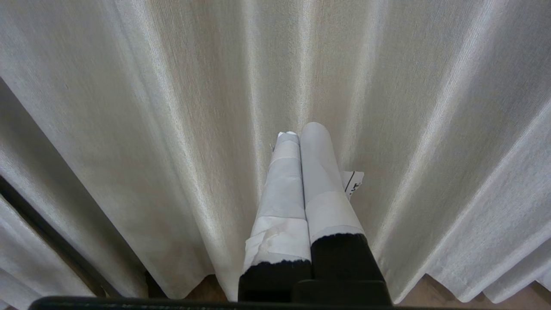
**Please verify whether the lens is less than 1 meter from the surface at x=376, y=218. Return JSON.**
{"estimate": true}

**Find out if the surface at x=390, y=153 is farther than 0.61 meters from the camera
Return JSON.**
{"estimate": false}

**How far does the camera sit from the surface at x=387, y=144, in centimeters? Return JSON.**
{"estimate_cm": 41.5}

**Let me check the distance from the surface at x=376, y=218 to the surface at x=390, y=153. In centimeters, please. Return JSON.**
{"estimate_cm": 15.4}

